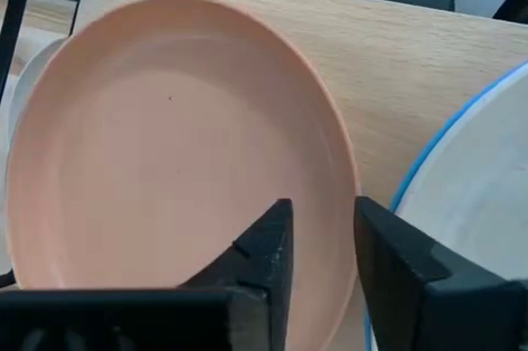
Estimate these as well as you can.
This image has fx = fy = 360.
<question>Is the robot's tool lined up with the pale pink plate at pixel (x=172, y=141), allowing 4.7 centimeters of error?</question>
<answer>Nope</answer>
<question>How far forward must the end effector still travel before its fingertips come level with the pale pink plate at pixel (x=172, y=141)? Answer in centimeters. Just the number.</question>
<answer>8.0</answer>
